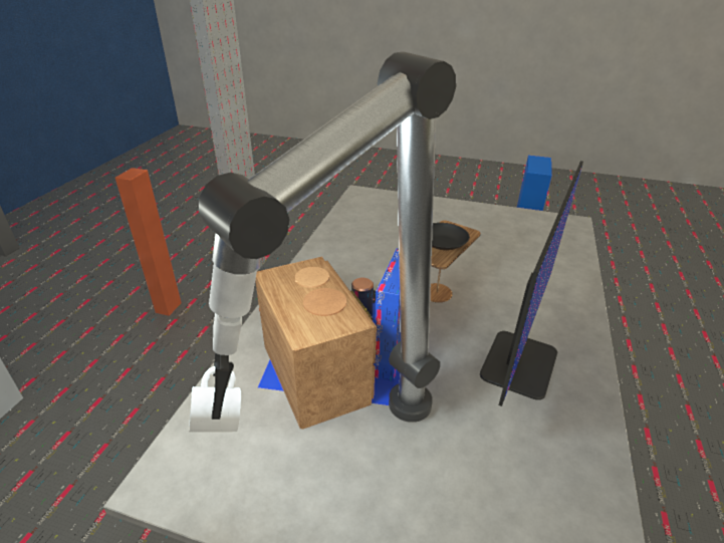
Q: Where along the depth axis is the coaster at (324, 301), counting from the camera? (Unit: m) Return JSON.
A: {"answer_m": 1.14}
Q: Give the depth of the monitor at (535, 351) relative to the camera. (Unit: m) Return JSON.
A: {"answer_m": 1.37}
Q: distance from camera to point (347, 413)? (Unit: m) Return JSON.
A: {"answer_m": 1.20}
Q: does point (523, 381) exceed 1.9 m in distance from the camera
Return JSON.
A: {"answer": false}
